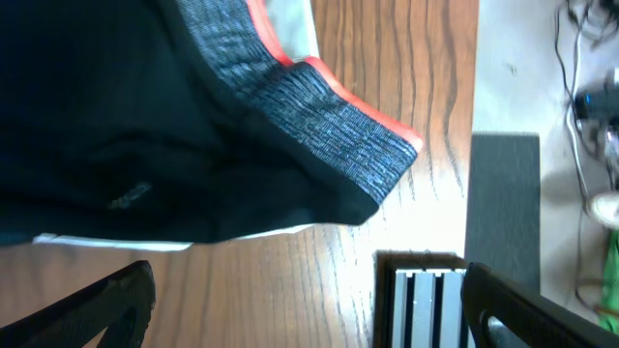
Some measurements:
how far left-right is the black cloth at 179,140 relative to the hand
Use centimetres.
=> Left by 7.2 cm
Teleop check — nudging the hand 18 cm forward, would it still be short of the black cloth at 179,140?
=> No
